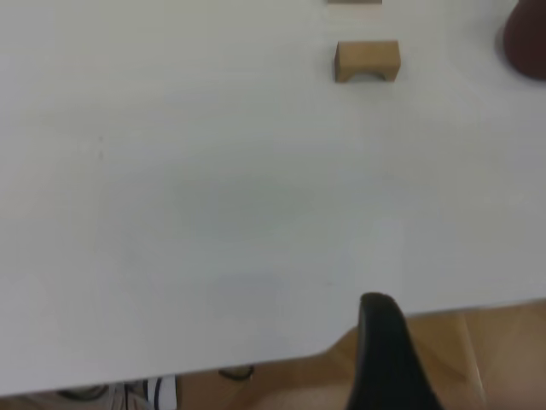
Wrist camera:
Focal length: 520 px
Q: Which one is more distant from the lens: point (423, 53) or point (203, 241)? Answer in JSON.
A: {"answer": "point (423, 53)"}
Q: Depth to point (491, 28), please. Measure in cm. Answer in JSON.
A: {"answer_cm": 57.2}
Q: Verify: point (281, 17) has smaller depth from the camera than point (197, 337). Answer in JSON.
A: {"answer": false}
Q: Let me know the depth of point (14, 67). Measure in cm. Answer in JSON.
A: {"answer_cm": 54.4}
